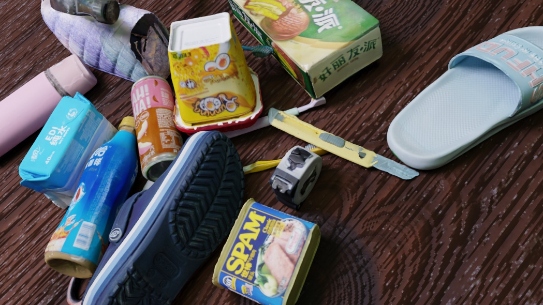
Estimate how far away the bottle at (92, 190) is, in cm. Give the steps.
Edges: (133, 118), (60, 272)
Real span ≈ 21.7 cm
Span in the image = √((133 − 60)² + (272 − 118)²) = 170 px
Focal length ≈ 470 px
Depth = focal length × real span ÷ span in the image = 470 × 21.7 ÷ 170 = 60.0 cm
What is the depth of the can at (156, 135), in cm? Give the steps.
Edges: (145, 76), (160, 176)
Real span ≈ 13.4 cm
Span in the image = √((160 − 145)² + (176 − 76)²) = 101 px
Depth = focal length × real span ÷ span in the image = 470 × 13.4 ÷ 101 = 62.4 cm
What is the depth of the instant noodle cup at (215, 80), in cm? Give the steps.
Edges: (222, 12), (222, 131)
Real span ≈ 15.2 cm
Span in the image = 131 − 12 = 119 px
Depth = focal length × real span ÷ span in the image = 470 × 15.2 ÷ 119 = 60.0 cm
